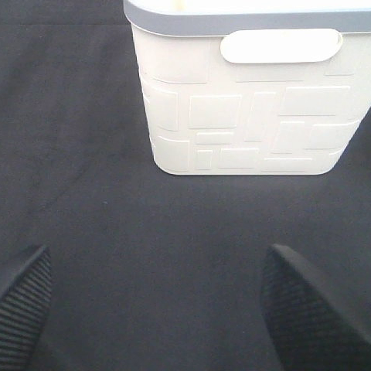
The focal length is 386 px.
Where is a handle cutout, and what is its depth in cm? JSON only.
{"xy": [280, 46], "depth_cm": 32.4}
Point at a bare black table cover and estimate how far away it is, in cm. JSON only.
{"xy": [25, 139], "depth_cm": 53.6}
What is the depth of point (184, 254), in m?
0.411
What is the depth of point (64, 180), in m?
0.486
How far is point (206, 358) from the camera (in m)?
0.342
